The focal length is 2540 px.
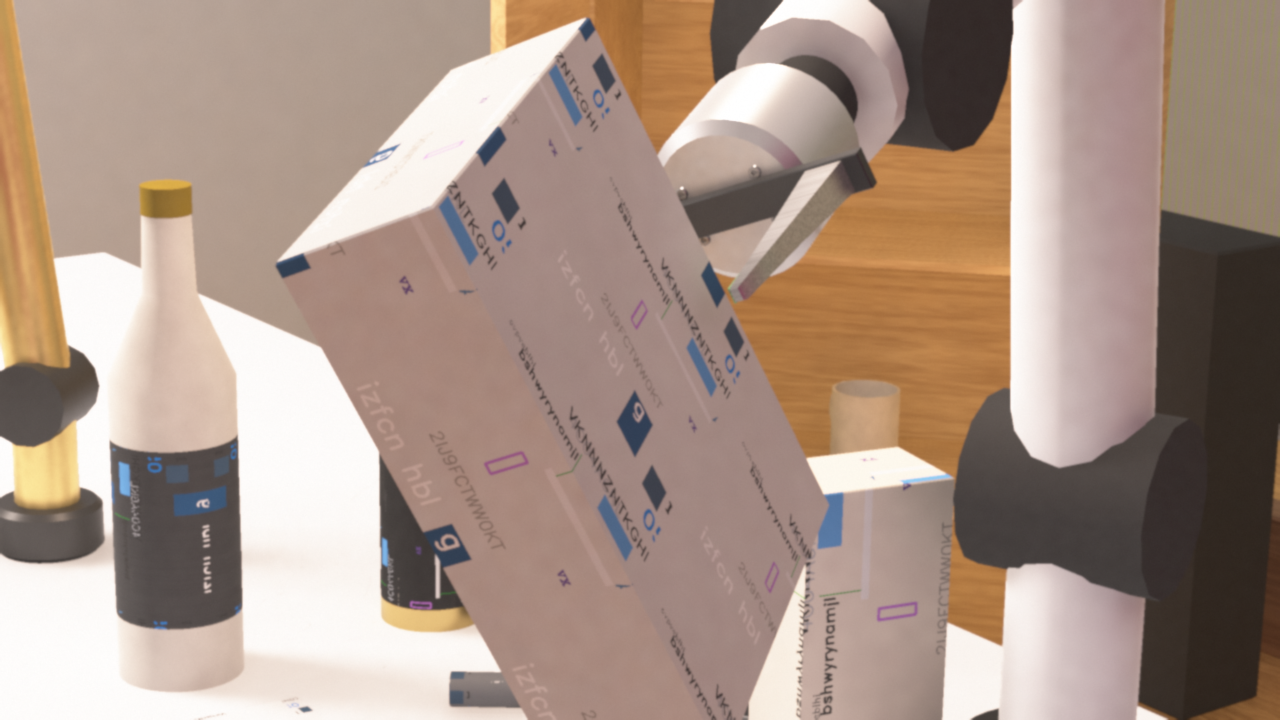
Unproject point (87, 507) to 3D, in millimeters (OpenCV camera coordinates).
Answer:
(-379, 101, 1741)

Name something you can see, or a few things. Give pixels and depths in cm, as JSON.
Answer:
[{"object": "box", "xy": [564, 390], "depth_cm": 80.5}]

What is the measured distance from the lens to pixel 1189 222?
3.523 m

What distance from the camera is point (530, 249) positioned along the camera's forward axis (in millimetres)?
812

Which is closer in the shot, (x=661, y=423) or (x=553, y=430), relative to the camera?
(x=553, y=430)

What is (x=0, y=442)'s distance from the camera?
2.001 meters

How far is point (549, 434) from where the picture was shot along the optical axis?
79.0cm

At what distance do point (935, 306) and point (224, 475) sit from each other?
150.4cm

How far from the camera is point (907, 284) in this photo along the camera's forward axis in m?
2.882

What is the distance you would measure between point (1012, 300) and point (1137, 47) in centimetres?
15.4

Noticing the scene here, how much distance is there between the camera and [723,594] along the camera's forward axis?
866 mm

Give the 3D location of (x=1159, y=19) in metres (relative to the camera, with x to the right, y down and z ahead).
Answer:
(0.251, -0.165, 1.229)

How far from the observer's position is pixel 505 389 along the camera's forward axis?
787mm

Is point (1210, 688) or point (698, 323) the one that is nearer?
point (698, 323)

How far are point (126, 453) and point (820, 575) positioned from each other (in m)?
0.419

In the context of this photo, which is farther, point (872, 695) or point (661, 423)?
point (872, 695)

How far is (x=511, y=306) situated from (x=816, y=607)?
2.030 feet

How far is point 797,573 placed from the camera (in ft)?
3.036
